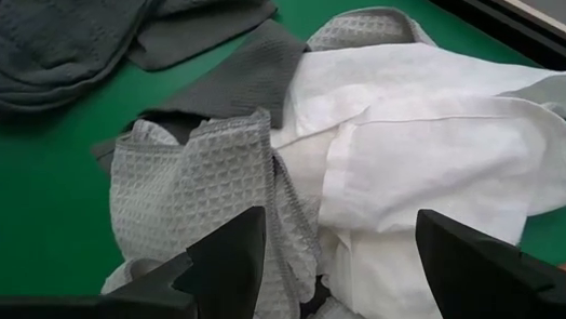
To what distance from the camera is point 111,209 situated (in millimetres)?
259

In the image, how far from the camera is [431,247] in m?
0.09

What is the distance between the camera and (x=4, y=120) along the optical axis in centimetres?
37.5

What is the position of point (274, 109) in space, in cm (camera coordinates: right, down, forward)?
(-0.5, -3.3, 23.4)

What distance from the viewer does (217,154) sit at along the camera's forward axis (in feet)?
0.64

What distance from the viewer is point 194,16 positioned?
36.4 cm

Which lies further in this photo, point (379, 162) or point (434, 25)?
point (434, 25)

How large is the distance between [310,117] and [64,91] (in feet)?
0.85

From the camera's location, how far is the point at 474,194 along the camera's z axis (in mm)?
190

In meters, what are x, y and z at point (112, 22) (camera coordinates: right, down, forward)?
(-0.165, -0.133, 0.355)

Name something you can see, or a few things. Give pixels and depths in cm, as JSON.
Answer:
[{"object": "light grey waffle-weave towel", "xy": [199, 182], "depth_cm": 20.1}, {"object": "smooth white towel", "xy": [434, 150], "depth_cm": 18.7}]

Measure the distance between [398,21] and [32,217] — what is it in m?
0.34

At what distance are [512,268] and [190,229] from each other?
0.17m

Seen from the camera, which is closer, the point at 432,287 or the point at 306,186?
the point at 432,287

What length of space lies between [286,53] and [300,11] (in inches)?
4.54

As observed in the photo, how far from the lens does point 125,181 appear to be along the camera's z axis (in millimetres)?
258

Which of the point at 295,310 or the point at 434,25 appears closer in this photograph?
the point at 295,310

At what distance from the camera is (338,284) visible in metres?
0.20
